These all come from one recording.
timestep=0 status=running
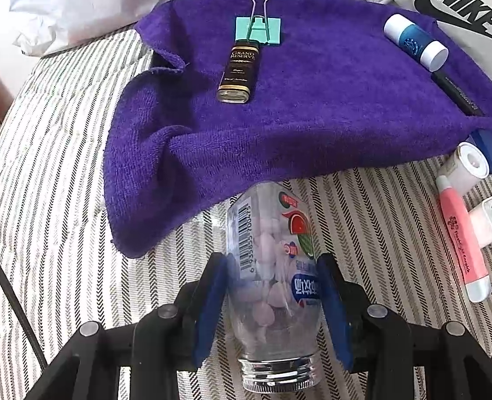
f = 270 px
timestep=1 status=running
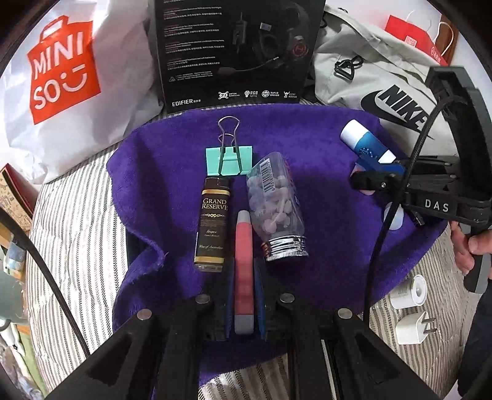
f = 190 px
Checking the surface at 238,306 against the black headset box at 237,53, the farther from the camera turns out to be the black headset box at 237,53.
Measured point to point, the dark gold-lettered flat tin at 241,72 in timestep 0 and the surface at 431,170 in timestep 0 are 159 mm apart.
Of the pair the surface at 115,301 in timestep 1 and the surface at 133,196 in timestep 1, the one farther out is the surface at 133,196 in timestep 1.
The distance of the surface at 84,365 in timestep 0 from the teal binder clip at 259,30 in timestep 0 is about 260 mm.
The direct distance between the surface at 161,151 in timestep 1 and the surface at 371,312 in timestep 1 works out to 246 mm.
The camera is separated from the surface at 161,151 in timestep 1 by 164 mm.
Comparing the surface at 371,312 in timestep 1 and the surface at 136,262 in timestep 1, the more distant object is the surface at 371,312 in timestep 1.
